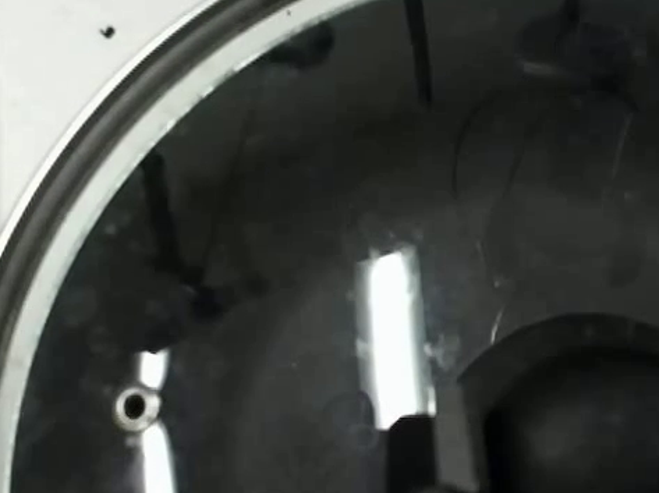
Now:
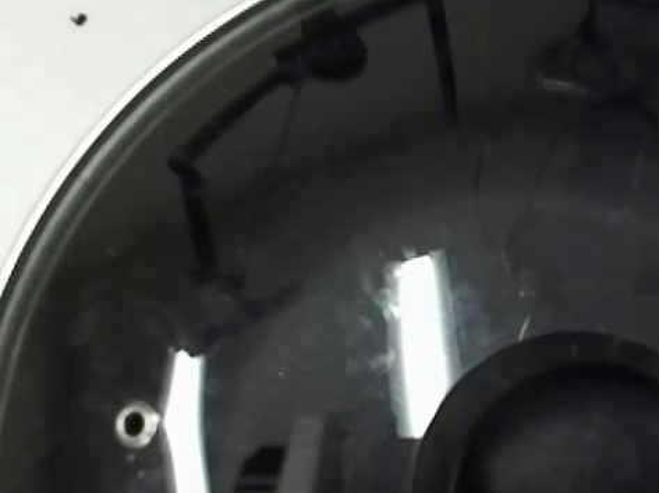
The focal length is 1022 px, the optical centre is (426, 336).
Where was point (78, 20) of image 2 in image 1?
[106, 32]
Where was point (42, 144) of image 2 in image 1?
hidden
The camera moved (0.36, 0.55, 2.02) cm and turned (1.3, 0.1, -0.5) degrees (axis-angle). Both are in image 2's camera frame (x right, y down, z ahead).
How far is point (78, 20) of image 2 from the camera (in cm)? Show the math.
In image 1: (106, 32)
Lens distortion: small
With the camera's turn undone = (106, 32) rotated by (-1.3, -0.1, 0.5) degrees = (109, 54)
Disparity in y = 54 − 20 = 34 px
Pixels from centre = 54 − 336 = -282 px
Depth = (focal length × move down − pixels from centre × move ahead) / disparity = (1022 × 0.55 − (-282) × 2.02) / 34 = (562.1 − (-569.64)) / 34 = 1131.74 / 34 = 33.3 cm
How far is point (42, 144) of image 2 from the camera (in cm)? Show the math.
In image 1: hidden, so can't triangulate
Estimated depth ≈ 33.1 cm
